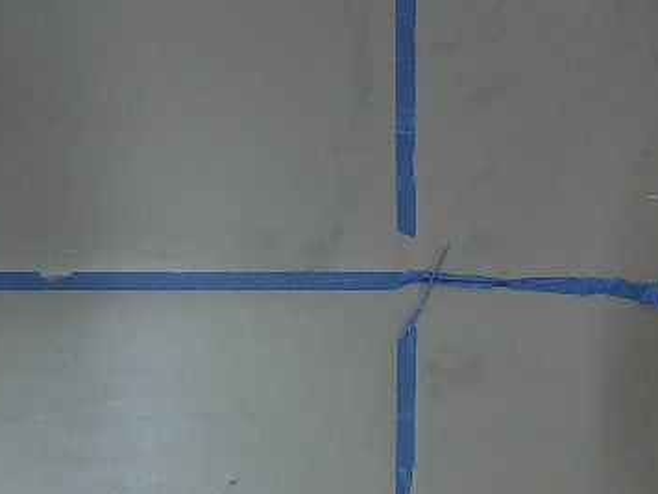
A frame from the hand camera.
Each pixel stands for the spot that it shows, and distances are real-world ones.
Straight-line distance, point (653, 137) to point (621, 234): 5.2 cm.
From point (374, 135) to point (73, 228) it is 16.1 cm.
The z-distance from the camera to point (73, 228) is 45.7 cm.
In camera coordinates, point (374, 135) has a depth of 44.2 cm.
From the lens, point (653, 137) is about 43.0 cm away.
